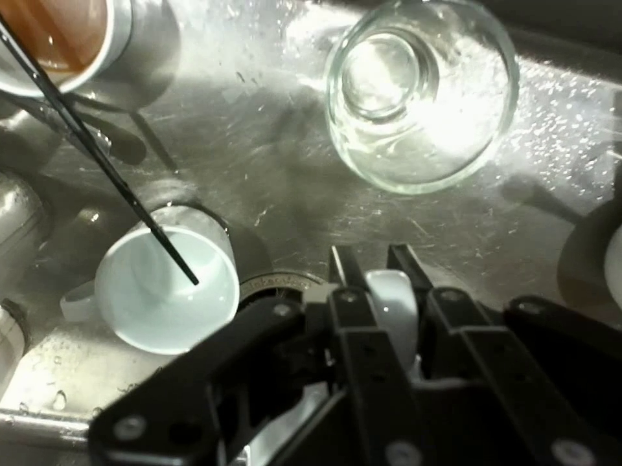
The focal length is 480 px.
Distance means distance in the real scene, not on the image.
1. how far away is the point at [311, 54] from the point at [267, 158]
0.08 m
2. How far into the scene is the point at [267, 158], counting from the camera?
0.34 m
3. the depth at the point at [503, 133]?
0.22 m
4. At what distance from the camera does the point at [311, 54] appear?
0.31 m
5. How far is the point at [461, 32] from where the picture was taken?
0.23 m
